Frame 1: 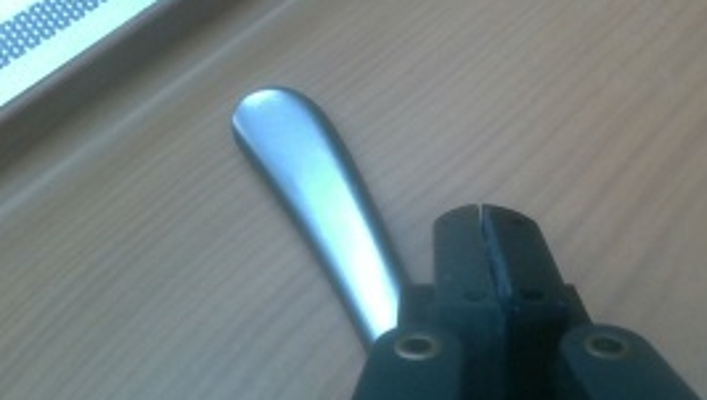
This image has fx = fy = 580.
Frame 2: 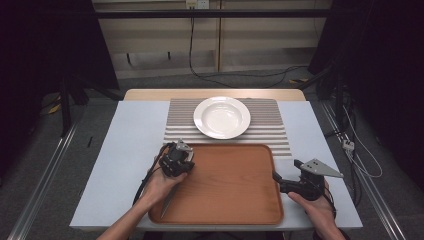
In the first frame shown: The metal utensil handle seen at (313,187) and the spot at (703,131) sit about 3 in from each other.
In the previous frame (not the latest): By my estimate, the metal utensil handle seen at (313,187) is 5 in from the camera.
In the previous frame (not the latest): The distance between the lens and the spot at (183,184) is 5 in.
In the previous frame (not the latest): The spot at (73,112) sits 5 in from the camera.
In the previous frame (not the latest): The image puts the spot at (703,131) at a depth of 5 in.
